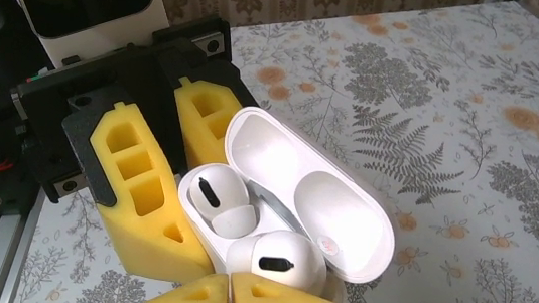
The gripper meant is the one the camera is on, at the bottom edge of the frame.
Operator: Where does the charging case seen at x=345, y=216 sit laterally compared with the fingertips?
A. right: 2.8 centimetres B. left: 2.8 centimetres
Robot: A.
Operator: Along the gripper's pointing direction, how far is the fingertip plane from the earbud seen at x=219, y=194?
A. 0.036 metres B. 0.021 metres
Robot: B.
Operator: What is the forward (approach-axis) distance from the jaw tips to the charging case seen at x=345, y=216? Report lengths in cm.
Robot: 0.9 centimetres.
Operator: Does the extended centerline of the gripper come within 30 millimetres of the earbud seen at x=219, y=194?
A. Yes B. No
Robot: A.
